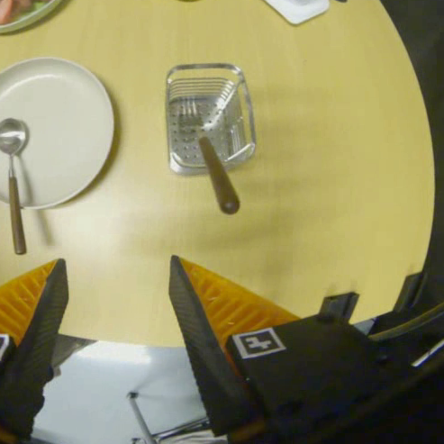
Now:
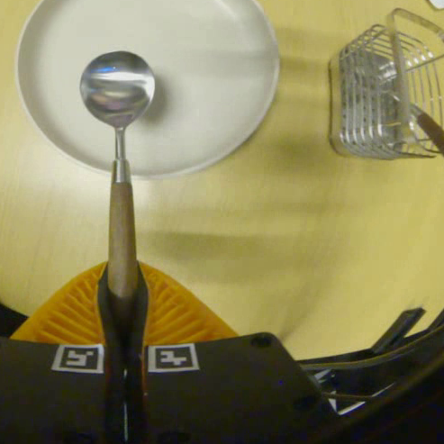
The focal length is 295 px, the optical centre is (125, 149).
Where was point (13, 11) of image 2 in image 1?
out of view
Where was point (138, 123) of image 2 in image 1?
[38, 177]
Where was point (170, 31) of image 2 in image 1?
[53, 112]
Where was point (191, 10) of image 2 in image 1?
[66, 94]
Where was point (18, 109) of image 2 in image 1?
out of view
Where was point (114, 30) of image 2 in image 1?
[19, 116]
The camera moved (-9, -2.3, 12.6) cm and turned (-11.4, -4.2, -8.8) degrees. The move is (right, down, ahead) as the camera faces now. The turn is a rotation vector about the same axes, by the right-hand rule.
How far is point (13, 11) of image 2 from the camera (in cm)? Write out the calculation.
Same point in image 1: out of view, so can't triangulate
Depth ≈ 27.0 cm
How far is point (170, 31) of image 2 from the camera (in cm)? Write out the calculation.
Same point in image 1: (53, 112)
Lens distortion: too large to triangulate
Depth ≈ 23.3 cm
